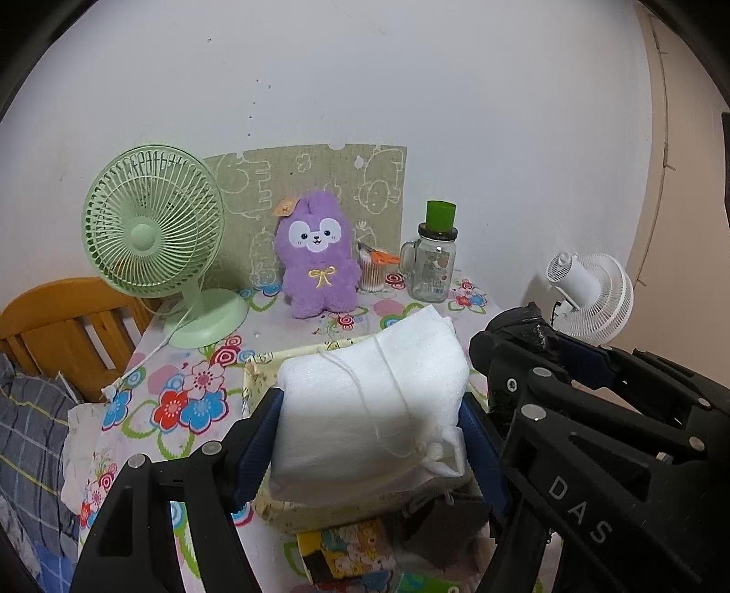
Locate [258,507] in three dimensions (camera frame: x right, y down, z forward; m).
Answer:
(-0.070, 0.121, 0.141)

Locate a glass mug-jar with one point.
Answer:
(431,265)

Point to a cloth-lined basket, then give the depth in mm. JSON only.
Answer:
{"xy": [260, 370], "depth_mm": 260}

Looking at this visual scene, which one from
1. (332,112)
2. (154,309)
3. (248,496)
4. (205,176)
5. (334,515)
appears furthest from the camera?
(154,309)

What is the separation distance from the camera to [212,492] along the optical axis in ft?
0.168

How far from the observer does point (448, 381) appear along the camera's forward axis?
9.9cm

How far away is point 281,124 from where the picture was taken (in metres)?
0.403

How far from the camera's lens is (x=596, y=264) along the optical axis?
0.602 m

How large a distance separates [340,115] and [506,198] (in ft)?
1.438

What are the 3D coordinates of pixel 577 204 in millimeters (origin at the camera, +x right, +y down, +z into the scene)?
(654, -358, 641)

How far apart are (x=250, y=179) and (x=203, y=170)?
20.1 centimetres

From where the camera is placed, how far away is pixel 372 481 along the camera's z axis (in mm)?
85

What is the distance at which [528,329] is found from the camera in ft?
0.362

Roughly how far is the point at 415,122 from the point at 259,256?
0.420 metres

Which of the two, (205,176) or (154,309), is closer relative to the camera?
(205,176)

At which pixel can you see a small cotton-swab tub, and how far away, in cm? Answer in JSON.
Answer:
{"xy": [374, 272], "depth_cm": 53.6}

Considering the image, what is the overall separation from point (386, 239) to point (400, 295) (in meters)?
0.134

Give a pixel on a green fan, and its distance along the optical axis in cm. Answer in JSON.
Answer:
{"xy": [153, 237], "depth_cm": 25.5}

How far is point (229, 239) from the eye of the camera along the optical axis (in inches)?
19.69

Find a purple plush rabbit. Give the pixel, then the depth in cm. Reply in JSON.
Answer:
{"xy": [317, 260], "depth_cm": 44.9}

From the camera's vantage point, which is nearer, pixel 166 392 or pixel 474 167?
pixel 166 392

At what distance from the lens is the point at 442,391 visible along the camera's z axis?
9.7cm
